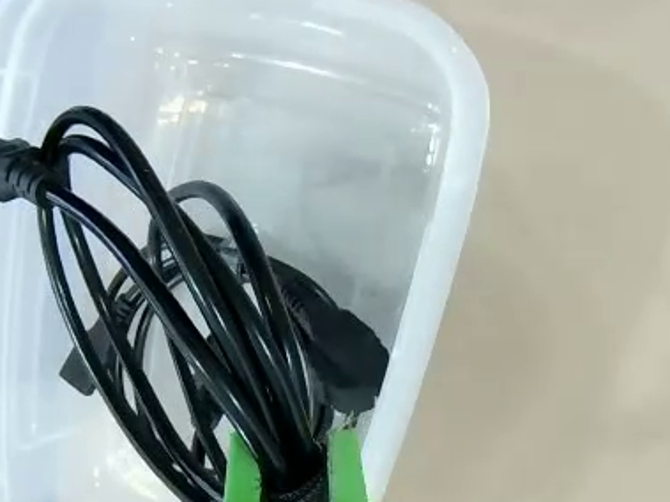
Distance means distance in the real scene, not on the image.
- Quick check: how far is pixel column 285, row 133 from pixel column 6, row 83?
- about 137mm
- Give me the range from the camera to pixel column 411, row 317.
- about 203mm
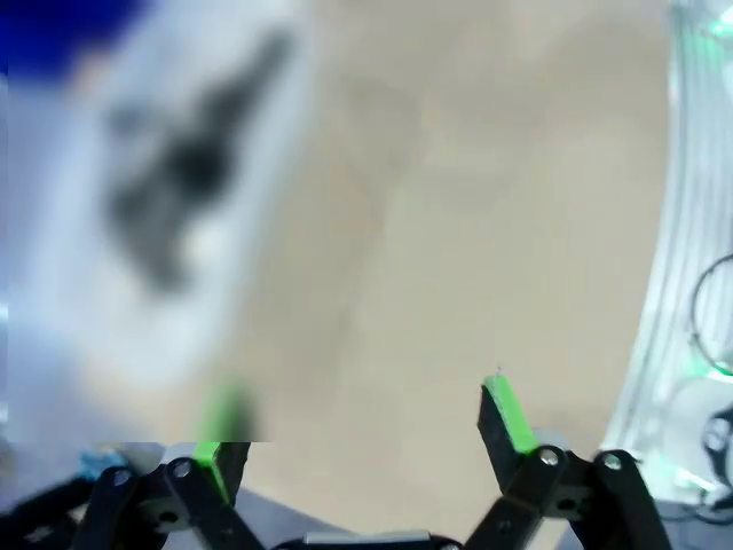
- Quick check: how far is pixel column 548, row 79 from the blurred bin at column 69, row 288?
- about 573mm
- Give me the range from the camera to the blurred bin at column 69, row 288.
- about 385mm
